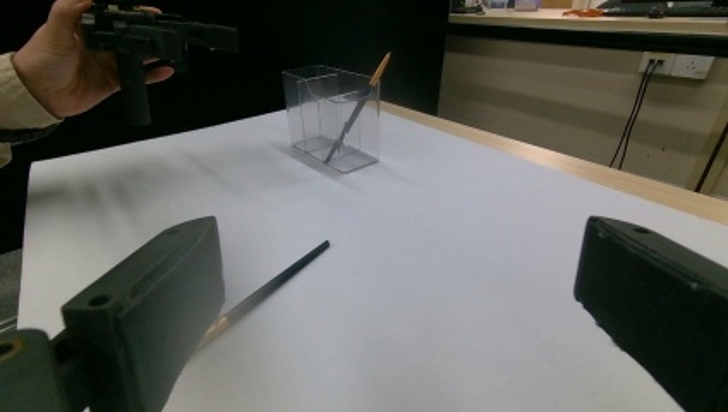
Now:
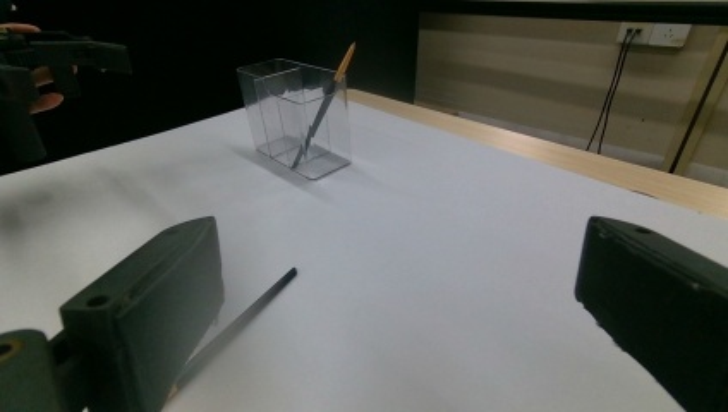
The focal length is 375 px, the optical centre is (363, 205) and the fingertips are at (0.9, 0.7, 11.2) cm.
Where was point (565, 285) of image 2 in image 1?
[565, 285]
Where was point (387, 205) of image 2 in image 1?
[410, 197]
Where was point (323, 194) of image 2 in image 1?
[352, 186]
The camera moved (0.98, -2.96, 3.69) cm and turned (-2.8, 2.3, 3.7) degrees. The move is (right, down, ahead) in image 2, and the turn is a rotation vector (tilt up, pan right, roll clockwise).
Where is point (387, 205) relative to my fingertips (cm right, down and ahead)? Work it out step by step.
In image 1: (410, 197)
Lens distortion: small
With the camera's turn undone = (410, 197) rotated by (2.8, -2.3, -3.7) degrees = (394, 176)
Disparity in y = 176 - 205 = -29 px
Pixels from centre = 176 - 205 = -29 px
Depth = (focal length * move down - pixels from centre * move ahead) / disparity = (375 * (-2.96) - (-29) * 3.69) / (-29) = (-1110 - (-107.01)) / (-29) = -1002.99 / (-29) = 34.6 cm
Right of the camera = (x - centre x) * depth / focal length = (387 - 363) * 34.6 / 375 = 2.2 cm
Down from the camera = (y - centre y) * depth / focal length = (205 - 205) * 34.6 / 375 = 0.0 cm
Offset = (right, down, depth) - fingertips = (2.2, 0.0, 34.6) - (0.9, 0.7, 11.2) = (1.3, -0.7, 23.4) cm
Between the fingers? no
